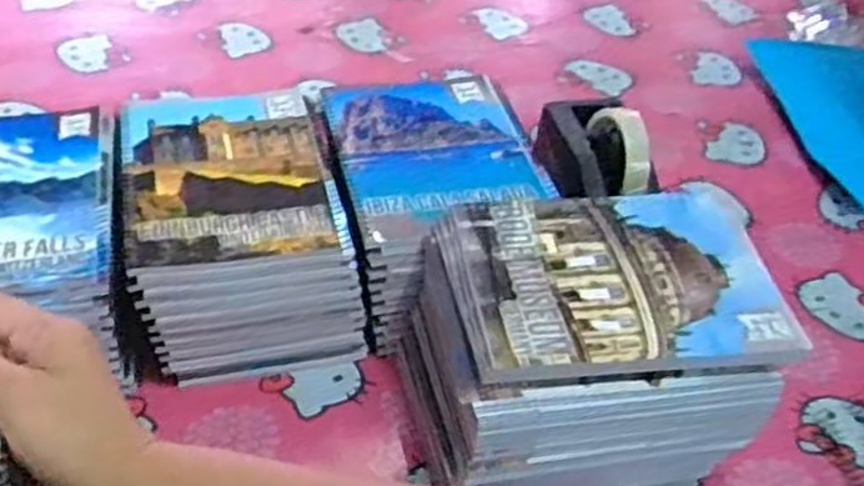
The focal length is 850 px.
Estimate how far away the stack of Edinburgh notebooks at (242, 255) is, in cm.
67.7
